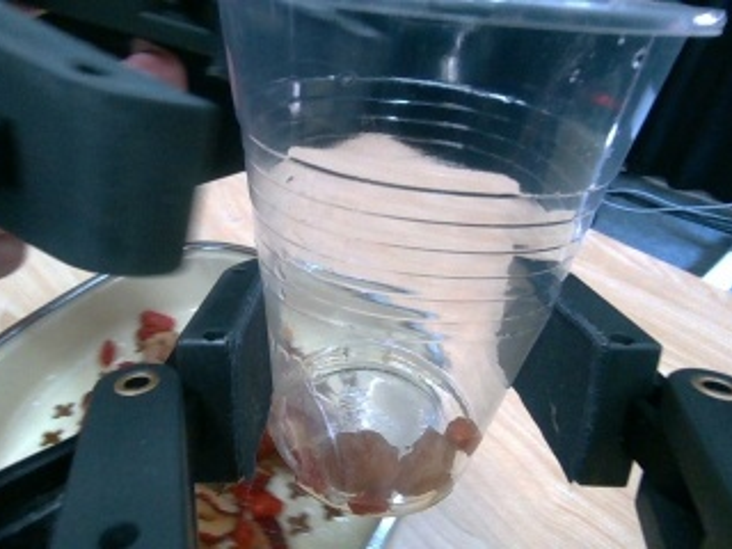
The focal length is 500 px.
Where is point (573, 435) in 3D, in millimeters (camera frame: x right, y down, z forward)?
(34, 26, 83)

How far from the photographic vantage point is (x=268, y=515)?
5.72 inches

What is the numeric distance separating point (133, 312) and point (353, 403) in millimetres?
151

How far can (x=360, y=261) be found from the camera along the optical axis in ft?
0.222

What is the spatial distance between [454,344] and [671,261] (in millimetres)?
1822

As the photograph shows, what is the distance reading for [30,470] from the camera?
63 millimetres

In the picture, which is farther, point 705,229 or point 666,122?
point 666,122

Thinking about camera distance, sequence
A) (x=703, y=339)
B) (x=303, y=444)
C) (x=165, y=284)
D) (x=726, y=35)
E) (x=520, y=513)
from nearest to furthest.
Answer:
(x=303, y=444)
(x=165, y=284)
(x=520, y=513)
(x=703, y=339)
(x=726, y=35)

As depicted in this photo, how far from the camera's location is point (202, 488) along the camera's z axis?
0.462ft

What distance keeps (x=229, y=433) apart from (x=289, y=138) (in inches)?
1.80

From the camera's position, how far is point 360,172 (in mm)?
61

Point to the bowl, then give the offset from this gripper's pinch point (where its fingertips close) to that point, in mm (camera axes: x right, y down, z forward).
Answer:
(5,378), offset (-127, 27, 50)

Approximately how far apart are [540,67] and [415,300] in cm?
3.3

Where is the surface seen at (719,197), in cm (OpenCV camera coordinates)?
(132.6, -28.8, 192.4)

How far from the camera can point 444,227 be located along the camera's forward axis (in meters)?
0.064

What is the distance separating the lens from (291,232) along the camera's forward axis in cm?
6.9

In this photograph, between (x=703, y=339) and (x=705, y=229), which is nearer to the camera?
(x=703, y=339)

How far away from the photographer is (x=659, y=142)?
1997 mm
